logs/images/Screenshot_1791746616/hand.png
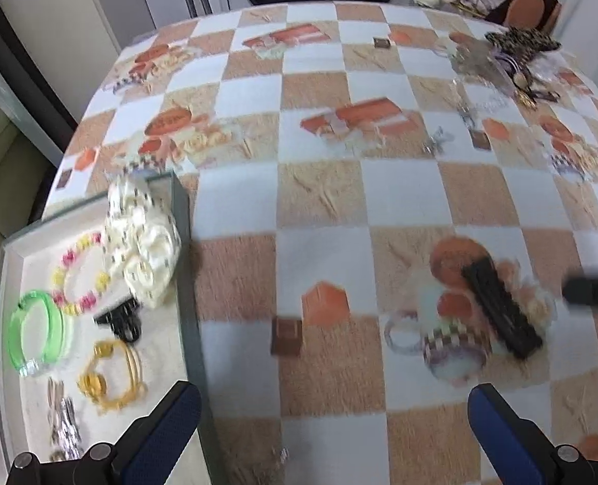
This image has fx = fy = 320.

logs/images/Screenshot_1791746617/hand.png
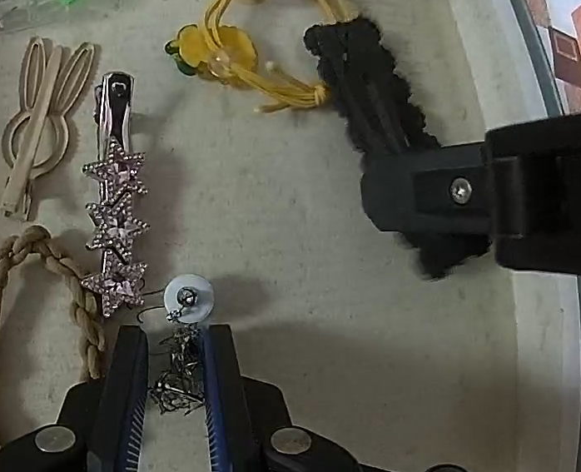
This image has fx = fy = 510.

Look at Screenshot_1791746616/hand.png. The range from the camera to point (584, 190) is 9.2 inches.
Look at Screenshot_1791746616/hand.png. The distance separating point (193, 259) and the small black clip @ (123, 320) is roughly 2.7 inches.
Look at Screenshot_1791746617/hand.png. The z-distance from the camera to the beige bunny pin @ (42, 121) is 5.0 inches.
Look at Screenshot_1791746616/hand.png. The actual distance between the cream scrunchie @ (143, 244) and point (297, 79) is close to 9.0 inches.
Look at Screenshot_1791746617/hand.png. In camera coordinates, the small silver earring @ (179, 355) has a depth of 5.0 inches.
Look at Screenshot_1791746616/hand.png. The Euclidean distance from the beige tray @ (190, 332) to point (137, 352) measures 2.1 inches.
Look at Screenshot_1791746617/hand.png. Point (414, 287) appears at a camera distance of 5.9 inches.
